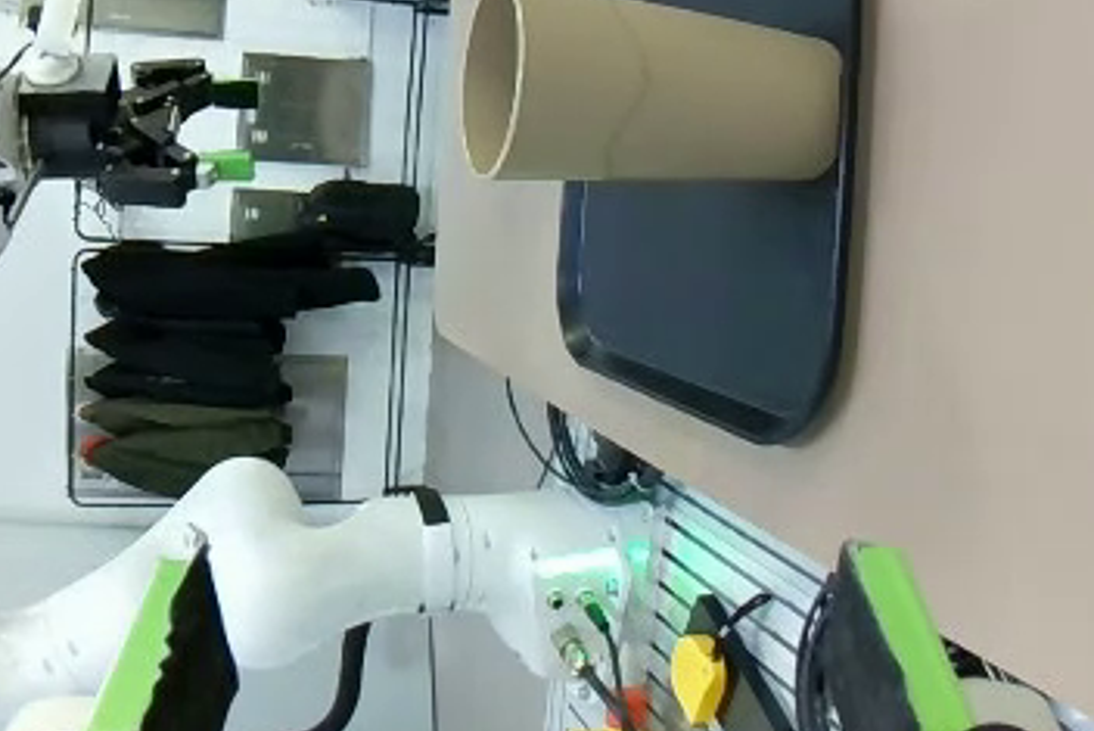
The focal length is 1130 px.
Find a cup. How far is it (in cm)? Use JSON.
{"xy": [592, 85], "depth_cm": 43.1}
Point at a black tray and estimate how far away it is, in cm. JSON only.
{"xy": [700, 287], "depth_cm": 61.3}
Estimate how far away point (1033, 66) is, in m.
0.369
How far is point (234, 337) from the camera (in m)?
3.924
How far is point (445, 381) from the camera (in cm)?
423.1
